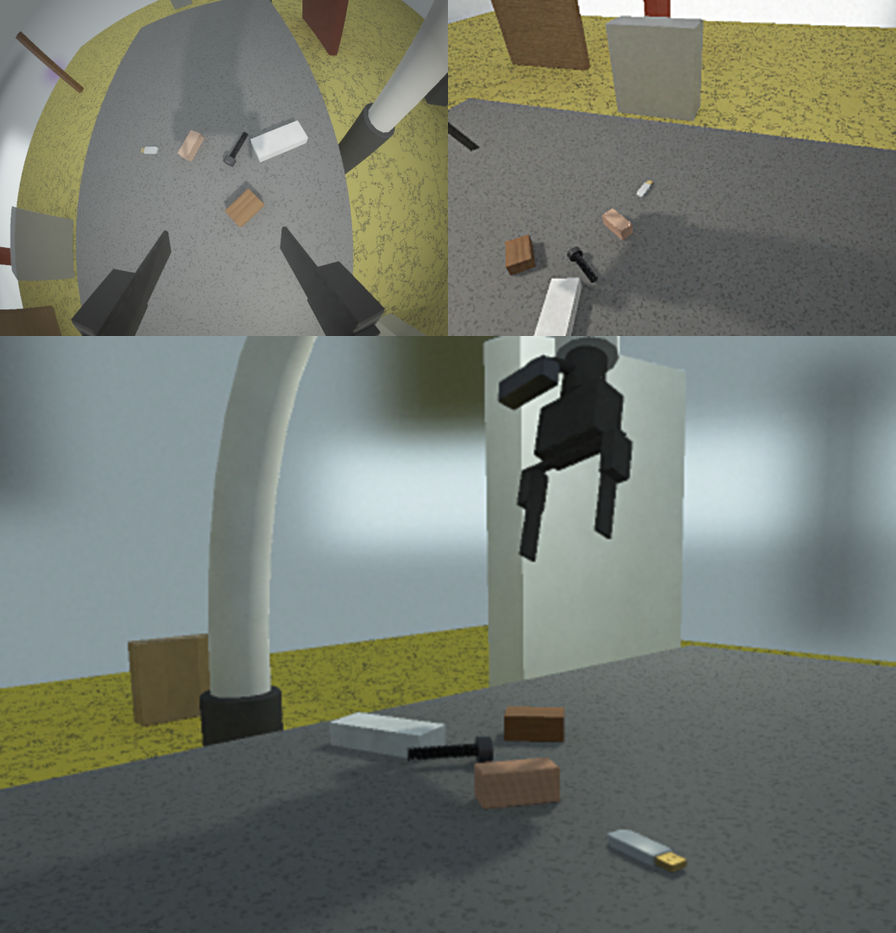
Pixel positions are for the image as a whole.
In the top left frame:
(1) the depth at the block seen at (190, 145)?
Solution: around 34.7 cm
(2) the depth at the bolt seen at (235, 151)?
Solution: around 33.2 cm
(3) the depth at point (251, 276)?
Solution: around 27.0 cm
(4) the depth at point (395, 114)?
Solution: around 20.6 cm
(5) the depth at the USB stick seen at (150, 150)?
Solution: around 39.3 cm
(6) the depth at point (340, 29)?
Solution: around 83.7 cm
